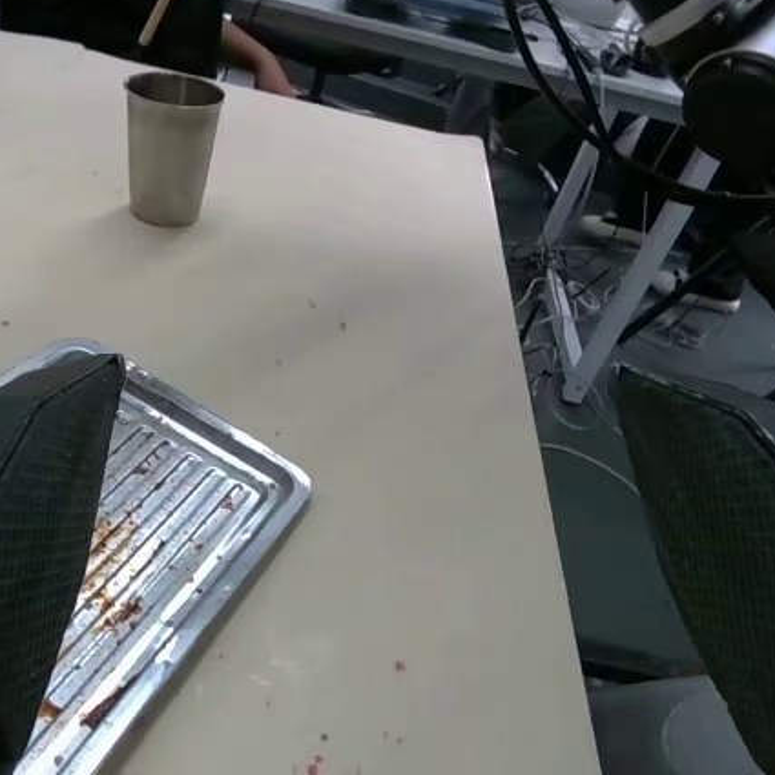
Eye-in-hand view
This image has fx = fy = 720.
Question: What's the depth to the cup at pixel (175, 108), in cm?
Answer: 41.1

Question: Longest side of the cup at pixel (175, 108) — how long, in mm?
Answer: 101

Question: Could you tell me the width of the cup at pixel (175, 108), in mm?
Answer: 49

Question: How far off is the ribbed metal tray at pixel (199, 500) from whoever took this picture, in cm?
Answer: 28.1

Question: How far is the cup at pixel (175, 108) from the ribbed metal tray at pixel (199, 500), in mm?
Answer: 238

